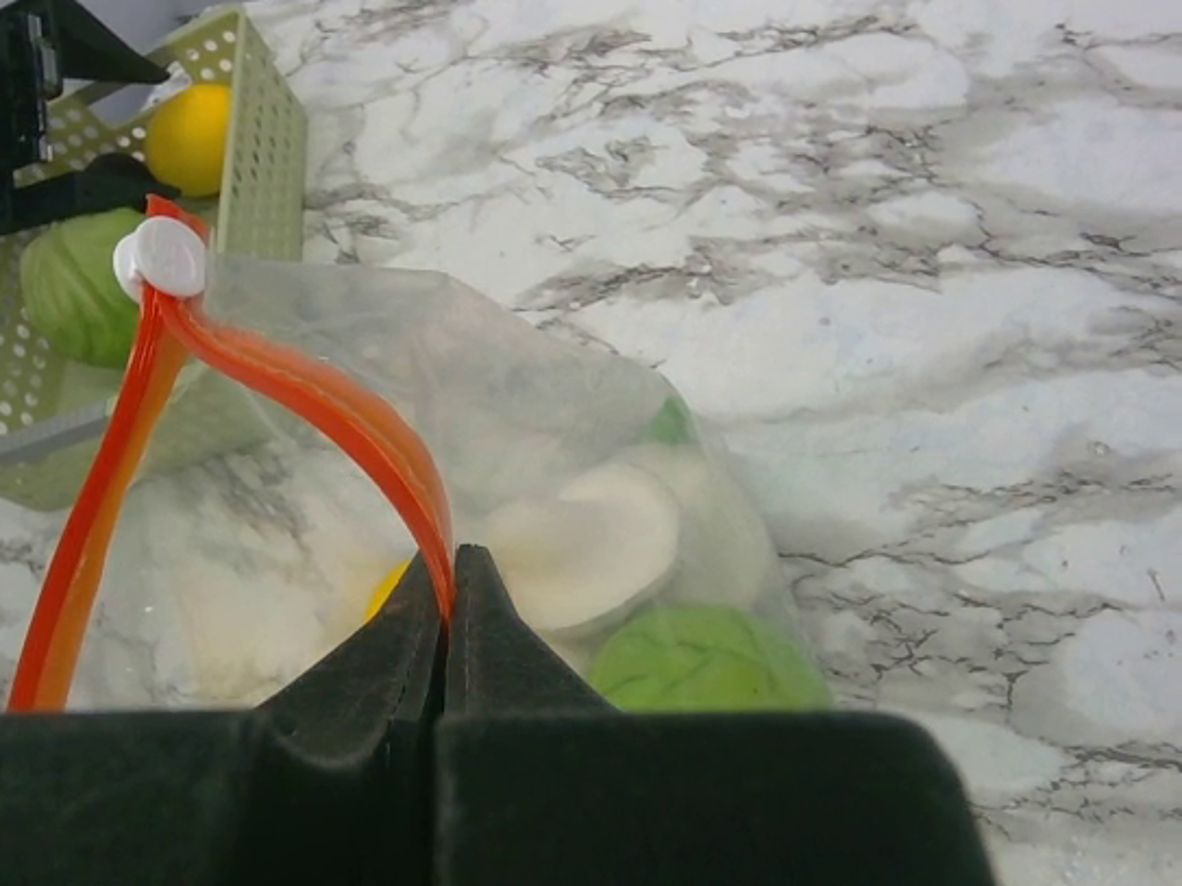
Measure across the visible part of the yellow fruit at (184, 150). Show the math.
Physical span ≈ 6.6 cm
Edge pixels: (179, 187), (194, 86)
Apparent span = √((194 - 179)² + (187 - 86)²) = 102 px
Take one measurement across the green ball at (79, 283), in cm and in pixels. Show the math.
Physical span ≈ 8.6 cm
Edge pixels: (76, 359), (82, 215)
Apparent span = √((82 - 76)² + (359 - 215)²) = 144 px
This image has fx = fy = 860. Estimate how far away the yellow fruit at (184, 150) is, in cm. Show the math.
Depth = focal length · physical span / apparent span = 860 · 6.6 / 102 = 55.6 cm
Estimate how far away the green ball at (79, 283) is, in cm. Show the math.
Depth = focal length · physical span / apparent span = 860 · 8.6 / 144 = 51.4 cm
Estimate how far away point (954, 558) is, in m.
0.312
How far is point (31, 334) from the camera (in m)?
0.563
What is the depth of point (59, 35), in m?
0.474
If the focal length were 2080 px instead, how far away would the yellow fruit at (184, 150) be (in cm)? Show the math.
Depth = focal length · physical span / apparent span = 2080 · 6.6 / 102 = 134.6 cm
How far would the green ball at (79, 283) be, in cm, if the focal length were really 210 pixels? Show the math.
Depth = focal length · physical span / apparent span = 210 · 8.6 / 144 = 12.5 cm
